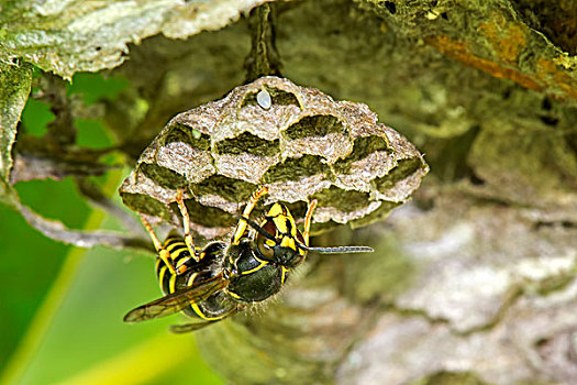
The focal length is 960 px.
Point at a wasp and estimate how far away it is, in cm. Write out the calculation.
Pixel: (228, 266)
Endpoints: (124, 317), (366, 246)
Span in the image = sqrt((366 - 124)^2 + (317 - 246)^2) = 252 px
True span: about 2.1 cm
Depth = focal length * true span / span in the image = 960 * 2.1 / 252 = 8.0 cm
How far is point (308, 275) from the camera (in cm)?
9.2
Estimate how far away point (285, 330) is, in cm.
9.3
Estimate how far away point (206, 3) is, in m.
0.065
